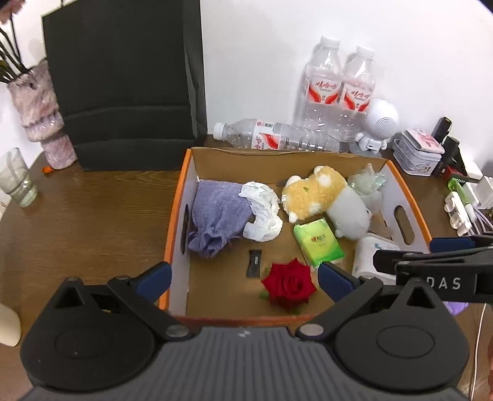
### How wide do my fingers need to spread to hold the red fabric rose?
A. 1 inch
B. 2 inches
B.

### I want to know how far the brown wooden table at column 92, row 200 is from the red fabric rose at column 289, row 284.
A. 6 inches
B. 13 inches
B.

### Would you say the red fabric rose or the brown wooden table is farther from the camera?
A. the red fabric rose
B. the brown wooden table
B.

